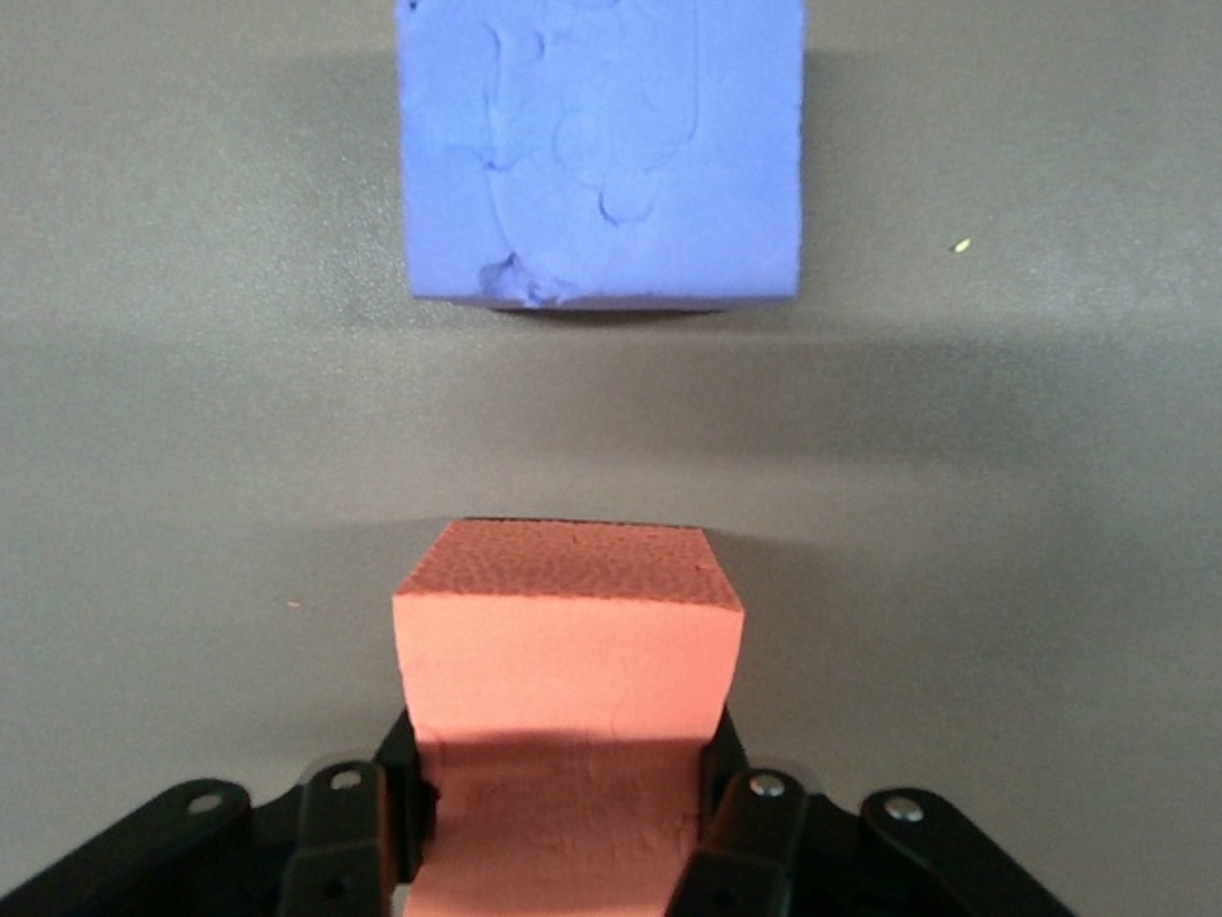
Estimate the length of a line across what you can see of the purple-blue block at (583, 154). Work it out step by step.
True size ~ 6.0 cm
Edges: (401, 154), (800, 154)
Size in pixels = 800 - 401 = 399 px
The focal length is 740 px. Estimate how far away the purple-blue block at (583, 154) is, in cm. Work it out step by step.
Depth = focal length * true size / size in pixels = 740 * 6.0 / 399 = 11.1 cm
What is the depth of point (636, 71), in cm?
10.8
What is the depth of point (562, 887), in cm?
13.7
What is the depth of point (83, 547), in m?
0.185
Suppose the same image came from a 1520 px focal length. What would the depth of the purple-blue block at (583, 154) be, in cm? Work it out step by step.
Depth = focal length * true size / size in pixels = 1520 * 6.0 / 399 = 22.9 cm
